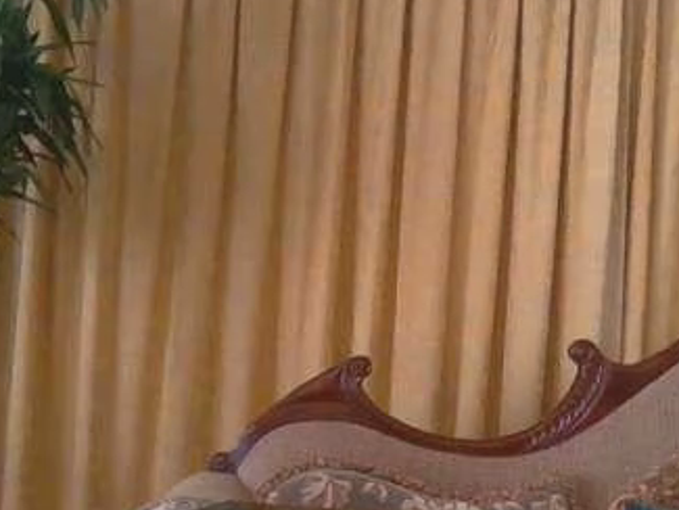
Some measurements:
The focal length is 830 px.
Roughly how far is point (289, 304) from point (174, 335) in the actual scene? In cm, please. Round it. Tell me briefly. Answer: The actual distance between point (289, 304) and point (174, 335) is close to 37 centimeters.
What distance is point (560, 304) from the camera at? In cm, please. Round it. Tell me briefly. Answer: The distance between the lens and point (560, 304) is 249 centimeters.
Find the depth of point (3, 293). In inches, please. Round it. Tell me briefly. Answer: Point (3, 293) is at a depth of 101 inches.
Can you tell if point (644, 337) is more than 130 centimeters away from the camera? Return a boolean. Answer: true
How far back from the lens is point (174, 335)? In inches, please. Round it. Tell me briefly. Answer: The depth of point (174, 335) is 101 inches.
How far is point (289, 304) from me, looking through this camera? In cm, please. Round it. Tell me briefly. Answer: The distance between the lens and point (289, 304) is 258 centimeters.
